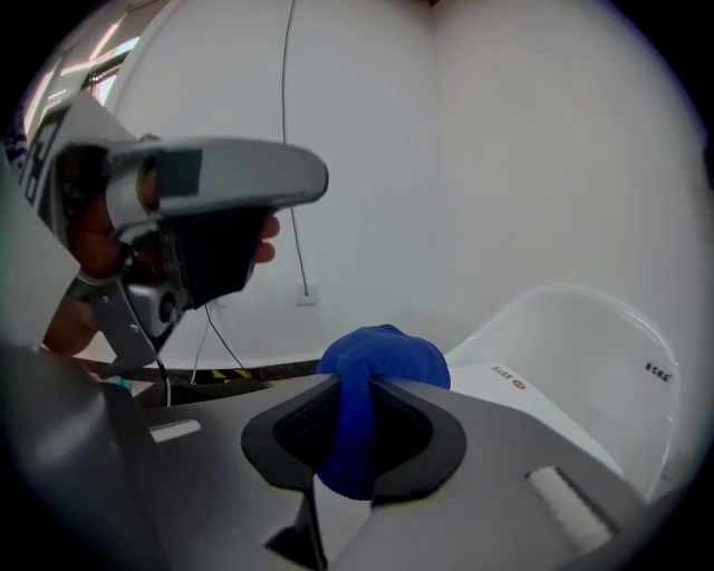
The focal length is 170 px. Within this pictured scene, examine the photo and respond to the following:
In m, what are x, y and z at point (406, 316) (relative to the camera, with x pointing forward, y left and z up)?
(0.830, -0.248, -0.152)

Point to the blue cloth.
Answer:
(386,355)

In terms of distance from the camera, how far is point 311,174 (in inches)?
2.80

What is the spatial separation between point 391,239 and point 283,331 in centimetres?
57.9

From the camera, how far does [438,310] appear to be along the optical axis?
2.631ft

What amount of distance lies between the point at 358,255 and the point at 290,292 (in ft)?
0.975

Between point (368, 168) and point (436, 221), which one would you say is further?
point (436, 221)

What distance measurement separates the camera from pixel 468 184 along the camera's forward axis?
54.2 cm

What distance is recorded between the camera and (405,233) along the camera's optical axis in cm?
68.6

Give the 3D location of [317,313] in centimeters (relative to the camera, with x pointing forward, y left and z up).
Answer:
(66.5, 16.3, -11.2)

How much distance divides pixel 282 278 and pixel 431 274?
671mm

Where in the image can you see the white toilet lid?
[573, 335]

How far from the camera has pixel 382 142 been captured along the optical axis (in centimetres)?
53.8

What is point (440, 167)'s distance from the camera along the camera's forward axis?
63.7 centimetres

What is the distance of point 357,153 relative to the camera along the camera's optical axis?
528 millimetres

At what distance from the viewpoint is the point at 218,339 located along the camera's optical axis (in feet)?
1.774

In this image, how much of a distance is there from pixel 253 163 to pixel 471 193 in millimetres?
758
